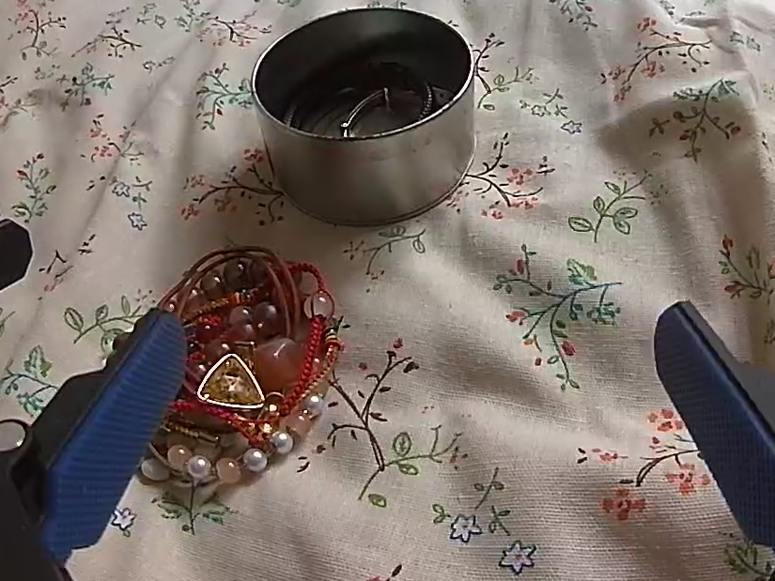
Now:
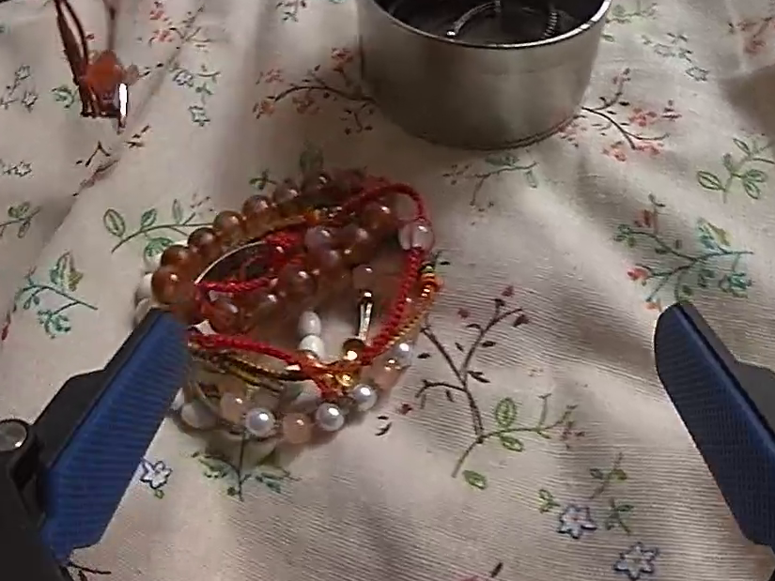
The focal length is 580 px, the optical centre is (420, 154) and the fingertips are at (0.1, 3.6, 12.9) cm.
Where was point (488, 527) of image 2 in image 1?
[390, 538]
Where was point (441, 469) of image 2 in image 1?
[349, 494]
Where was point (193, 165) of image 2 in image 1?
[135, 265]
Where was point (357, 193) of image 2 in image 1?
[269, 276]
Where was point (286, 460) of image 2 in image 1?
[225, 498]
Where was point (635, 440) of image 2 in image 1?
[512, 457]
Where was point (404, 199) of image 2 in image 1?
[308, 276]
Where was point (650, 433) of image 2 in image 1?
[526, 449]
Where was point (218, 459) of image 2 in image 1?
[173, 503]
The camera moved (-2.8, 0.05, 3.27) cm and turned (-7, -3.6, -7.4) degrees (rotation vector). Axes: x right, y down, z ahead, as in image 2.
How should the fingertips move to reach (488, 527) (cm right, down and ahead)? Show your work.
Match in image 1: (390, 538)
Lens distortion: too large to triangulate
Depth ≈ 11.3 cm
Right of the camera ≈ 1.6 cm
Down from the camera ≈ 8.6 cm
From the fingertips = (right, down, depth) - fingertips = (1.6, 8.6, 11.3) - (0.1, 3.6, 12.9) = (1.5, 5.0, -1.6) cm
Between the fingers? no
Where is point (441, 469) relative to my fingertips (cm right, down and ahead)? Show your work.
Match in image 1: (349, 494)
Lens distortion: too large to triangulate
Depth ≈ 12.9 cm
Right of the camera ≈ 0.5 cm
Down from the camera ≈ 7.9 cm
From the fingertips = (right, down, depth) - fingertips = (0.5, 7.9, 12.9) - (0.1, 3.6, 12.9) = (0.4, 4.3, 0.0) cm
Between the fingers? no
